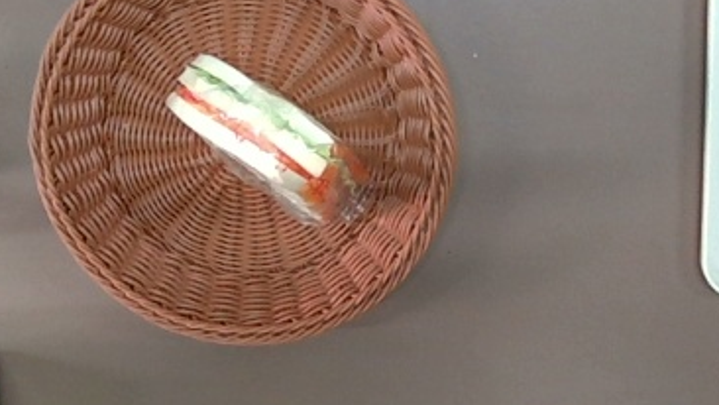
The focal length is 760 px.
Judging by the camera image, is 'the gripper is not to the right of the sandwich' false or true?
false
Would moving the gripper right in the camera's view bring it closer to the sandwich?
no
